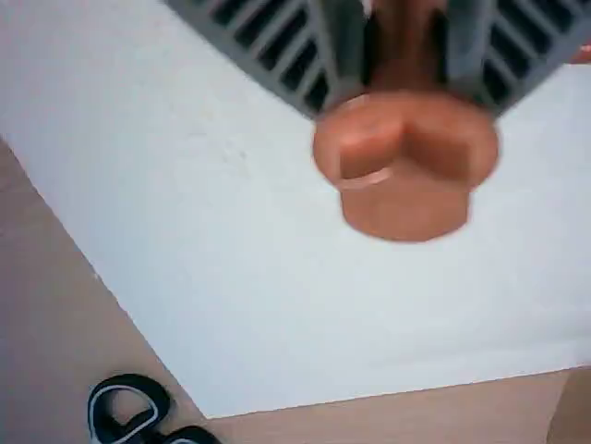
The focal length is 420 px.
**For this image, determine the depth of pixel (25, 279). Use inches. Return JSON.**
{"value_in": 8.9}

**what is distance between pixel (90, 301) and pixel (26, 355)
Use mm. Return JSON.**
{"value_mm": 39}

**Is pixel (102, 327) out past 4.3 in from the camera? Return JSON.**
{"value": true}

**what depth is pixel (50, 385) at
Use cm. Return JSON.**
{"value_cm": 21.0}

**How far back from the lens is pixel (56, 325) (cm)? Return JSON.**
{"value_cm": 22.4}

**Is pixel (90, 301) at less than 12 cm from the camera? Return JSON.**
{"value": false}

